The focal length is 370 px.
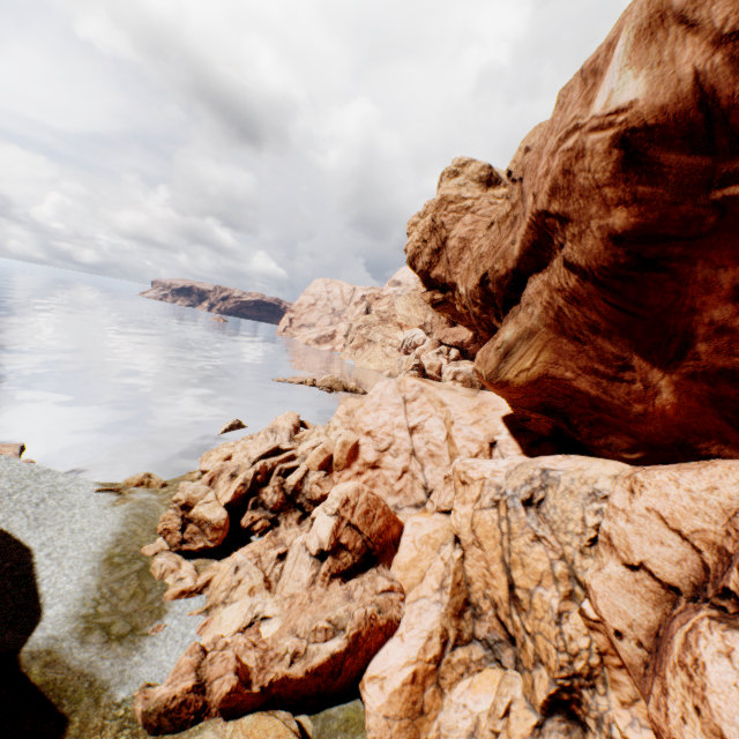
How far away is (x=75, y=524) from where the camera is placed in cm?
1842

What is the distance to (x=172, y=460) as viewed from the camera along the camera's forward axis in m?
29.5

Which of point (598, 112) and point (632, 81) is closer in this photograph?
point (632, 81)

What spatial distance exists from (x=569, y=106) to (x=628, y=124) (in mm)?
3092

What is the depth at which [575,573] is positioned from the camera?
11.2 m

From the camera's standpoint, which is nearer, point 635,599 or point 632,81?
point 632,81

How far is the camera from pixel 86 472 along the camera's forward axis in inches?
995

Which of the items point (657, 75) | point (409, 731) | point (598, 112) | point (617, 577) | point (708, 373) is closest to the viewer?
point (657, 75)

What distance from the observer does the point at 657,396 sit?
416 inches

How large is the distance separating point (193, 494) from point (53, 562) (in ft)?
18.9

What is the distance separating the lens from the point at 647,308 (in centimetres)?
988

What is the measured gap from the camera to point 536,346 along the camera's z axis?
12828mm

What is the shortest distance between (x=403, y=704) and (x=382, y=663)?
134 cm

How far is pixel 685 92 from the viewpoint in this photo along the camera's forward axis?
7.58m

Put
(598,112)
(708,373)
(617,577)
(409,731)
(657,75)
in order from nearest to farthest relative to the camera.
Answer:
(657,75) → (598,112) → (708,373) → (617,577) → (409,731)

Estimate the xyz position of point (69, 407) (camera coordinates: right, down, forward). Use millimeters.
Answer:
(-28991, 3631, 35750)

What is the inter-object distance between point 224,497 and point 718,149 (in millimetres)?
24175

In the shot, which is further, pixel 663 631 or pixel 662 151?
pixel 663 631

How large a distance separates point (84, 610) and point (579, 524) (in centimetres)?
1793

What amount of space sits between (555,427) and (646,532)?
6349mm

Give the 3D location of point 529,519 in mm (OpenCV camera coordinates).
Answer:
(5424, 5071, 12531)

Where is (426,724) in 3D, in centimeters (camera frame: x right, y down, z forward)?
(190, 1179, 1227)

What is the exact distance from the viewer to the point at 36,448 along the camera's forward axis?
88.7ft
